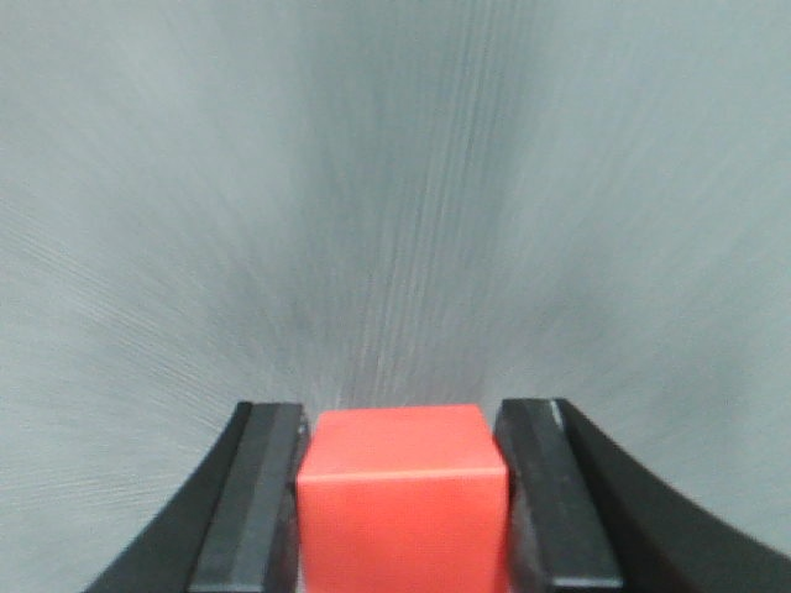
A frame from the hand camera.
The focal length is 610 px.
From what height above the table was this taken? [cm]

approx. 16.3 cm

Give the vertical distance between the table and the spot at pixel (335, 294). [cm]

approx. 0.0 cm

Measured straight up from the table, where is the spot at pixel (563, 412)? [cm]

approx. 6.0 cm

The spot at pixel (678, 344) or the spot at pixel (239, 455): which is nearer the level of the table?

the spot at pixel (678, 344)

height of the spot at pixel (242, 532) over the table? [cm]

approx. 8.7 cm

